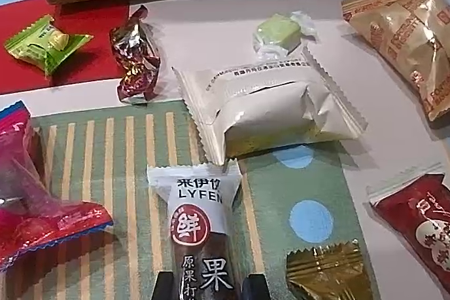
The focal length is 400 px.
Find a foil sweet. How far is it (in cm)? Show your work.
Pixel: (137, 59)
Opposite edges: (115, 58), (161, 52)
Span in pixels = sqrt((161 - 115)^2 + (58 - 52)^2) = 46 px
Actual span ≈ 2.1 cm
Distance = focal length * actual span / span in pixels = 400 * 2.1 / 46 = 18.3 cm
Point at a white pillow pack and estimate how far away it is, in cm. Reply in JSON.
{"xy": [268, 105], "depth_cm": 13.9}
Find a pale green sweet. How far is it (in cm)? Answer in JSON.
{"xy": [281, 30], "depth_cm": 18.5}
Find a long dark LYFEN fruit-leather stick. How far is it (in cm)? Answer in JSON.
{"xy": [206, 262], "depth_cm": 11.3}
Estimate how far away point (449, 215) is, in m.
0.124
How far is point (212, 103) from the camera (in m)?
0.141
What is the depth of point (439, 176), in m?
0.135
